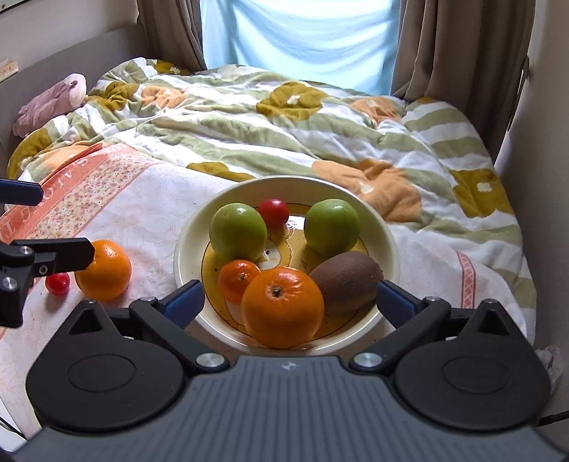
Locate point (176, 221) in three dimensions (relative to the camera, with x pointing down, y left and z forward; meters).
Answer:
(-0.010, 0.125, 0.294)

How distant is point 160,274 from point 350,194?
0.212m

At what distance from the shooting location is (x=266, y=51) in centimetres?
126.4

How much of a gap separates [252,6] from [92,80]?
0.951 meters

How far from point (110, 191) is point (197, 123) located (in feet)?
1.812

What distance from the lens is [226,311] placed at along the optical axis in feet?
0.712

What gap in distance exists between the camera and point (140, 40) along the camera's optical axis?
1.157 metres

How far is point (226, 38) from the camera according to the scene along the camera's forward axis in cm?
127.4

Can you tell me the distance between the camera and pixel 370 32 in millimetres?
1011

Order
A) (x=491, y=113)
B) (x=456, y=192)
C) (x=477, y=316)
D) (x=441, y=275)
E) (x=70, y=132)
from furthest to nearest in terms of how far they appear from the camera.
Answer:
(x=491, y=113)
(x=70, y=132)
(x=456, y=192)
(x=441, y=275)
(x=477, y=316)

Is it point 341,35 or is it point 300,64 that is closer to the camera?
point 341,35

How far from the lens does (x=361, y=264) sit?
0.206 m

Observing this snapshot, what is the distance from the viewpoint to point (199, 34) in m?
1.210

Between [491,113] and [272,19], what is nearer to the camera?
[491,113]

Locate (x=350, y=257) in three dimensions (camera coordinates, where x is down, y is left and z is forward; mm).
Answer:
(22, -53, 212)

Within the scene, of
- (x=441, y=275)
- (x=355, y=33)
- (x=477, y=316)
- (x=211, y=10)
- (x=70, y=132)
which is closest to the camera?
(x=477, y=316)

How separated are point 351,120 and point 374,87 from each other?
27.16 inches

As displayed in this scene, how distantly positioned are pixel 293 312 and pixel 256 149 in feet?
1.998

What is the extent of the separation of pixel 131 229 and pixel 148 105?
897mm

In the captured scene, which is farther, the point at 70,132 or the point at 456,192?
the point at 70,132

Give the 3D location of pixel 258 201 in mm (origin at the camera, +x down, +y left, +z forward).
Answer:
(-33, 29, 296)

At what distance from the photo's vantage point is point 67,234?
270 mm

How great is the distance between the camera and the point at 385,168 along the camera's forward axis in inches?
26.04
